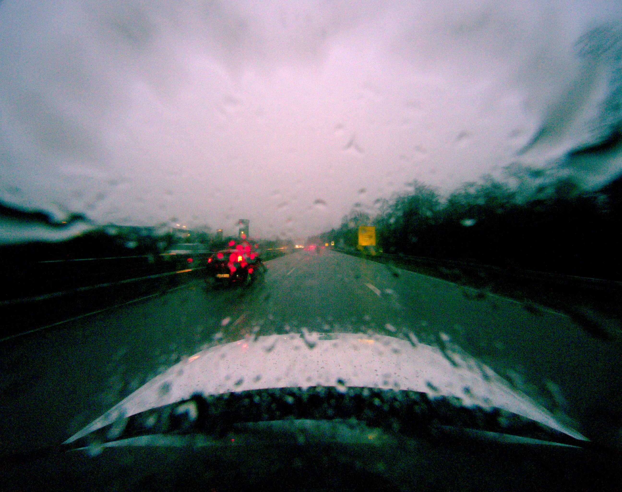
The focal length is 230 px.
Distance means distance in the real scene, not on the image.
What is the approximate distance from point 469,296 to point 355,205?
36469 mm

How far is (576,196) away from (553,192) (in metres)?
10.1

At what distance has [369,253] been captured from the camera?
4221cm

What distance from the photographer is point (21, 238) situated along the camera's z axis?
658 inches

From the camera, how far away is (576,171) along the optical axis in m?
26.7

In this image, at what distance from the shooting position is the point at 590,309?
582cm

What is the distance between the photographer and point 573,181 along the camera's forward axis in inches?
1051

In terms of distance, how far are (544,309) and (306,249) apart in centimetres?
6975

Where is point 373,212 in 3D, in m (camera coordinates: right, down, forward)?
(10.45, -5.63, 41.89)

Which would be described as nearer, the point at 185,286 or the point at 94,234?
the point at 185,286

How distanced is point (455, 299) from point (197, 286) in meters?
7.67

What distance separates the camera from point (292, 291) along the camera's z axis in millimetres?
7966

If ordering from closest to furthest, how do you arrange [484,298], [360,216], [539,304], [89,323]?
1. [89,323]
2. [539,304]
3. [484,298]
4. [360,216]

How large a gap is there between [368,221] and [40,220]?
39.6 meters

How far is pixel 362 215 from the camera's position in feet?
139

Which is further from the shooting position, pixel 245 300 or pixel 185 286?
pixel 185 286

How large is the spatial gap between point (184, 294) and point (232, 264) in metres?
1.65

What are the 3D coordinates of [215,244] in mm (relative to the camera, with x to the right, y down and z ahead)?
(-3133, -2, 7318)

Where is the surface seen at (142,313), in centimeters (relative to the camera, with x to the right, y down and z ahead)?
(-412, 161, 554)

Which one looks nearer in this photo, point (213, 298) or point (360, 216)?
point (213, 298)

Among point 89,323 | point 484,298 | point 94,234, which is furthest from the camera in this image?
point 94,234

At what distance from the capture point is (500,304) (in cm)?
602

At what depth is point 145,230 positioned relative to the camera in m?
52.9
